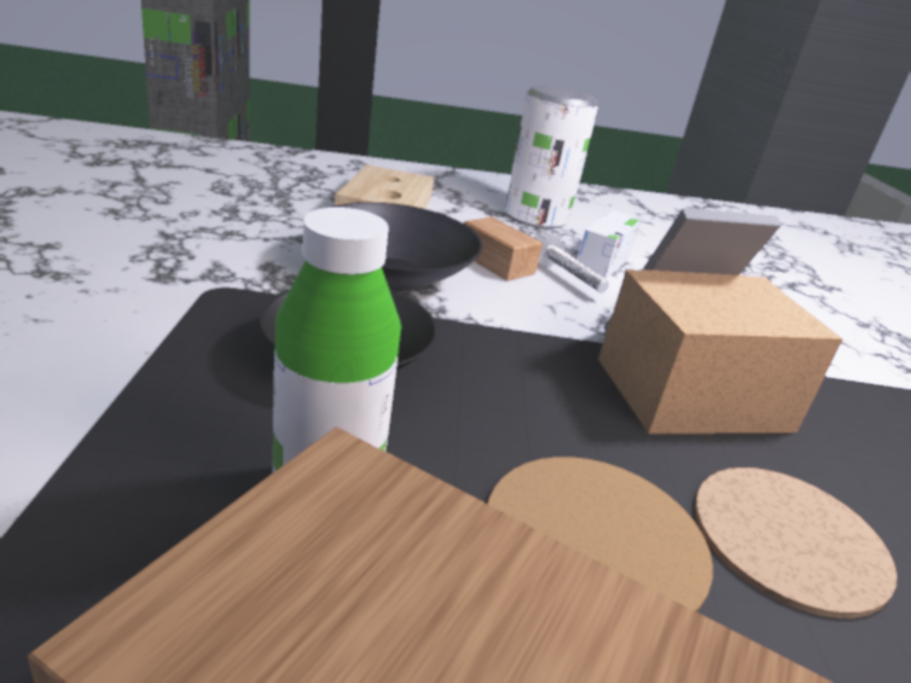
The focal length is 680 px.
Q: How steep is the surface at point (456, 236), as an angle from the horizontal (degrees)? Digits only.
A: 49
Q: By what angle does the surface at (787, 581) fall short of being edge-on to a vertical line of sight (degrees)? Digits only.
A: 90
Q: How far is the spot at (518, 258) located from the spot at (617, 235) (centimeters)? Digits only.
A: 9.0
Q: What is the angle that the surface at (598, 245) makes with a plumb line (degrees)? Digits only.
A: 0
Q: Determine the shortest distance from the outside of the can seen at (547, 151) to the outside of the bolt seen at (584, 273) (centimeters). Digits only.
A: 7.3
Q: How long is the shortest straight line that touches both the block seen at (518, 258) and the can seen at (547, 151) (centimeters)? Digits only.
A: 8.0
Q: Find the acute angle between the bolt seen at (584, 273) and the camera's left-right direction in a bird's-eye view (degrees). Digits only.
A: 58
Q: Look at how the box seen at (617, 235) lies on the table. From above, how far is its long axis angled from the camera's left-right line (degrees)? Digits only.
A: 60
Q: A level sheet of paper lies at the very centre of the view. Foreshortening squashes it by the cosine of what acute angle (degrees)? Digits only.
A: 60
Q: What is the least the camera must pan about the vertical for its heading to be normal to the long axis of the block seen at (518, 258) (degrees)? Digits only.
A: 49
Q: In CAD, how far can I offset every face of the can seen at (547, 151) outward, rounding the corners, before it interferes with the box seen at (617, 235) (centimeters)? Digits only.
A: 4.9
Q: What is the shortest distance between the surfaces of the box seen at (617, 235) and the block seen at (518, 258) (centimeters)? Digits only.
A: 4.4
